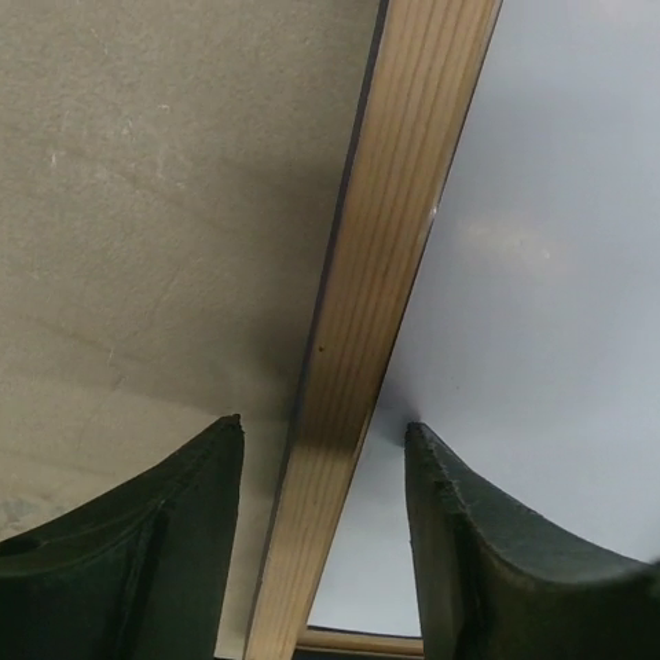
For the fingertips to be even with the brown backing board near <437, 30>, the arm must advance 0.8 inches.
The brown backing board near <437, 30> lies to the gripper's right.
